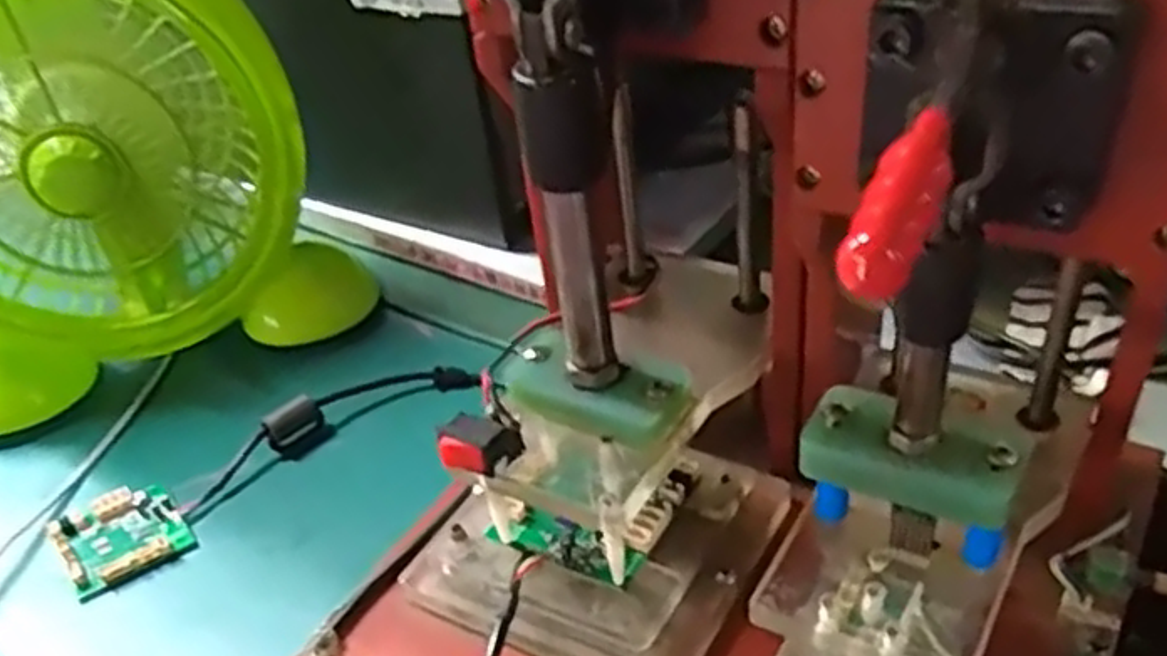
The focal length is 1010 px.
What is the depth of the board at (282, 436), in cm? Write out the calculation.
Edges: (64, 567), (463, 367)
Actual span ≈ 24.1 cm
Apparent span = √((463 − 64)² + (567 − 367)²) = 446 px
Distance from the camera = focal length × actual span ÷ apparent span = 1010 × 24.1 ÷ 446 = 54.6 cm
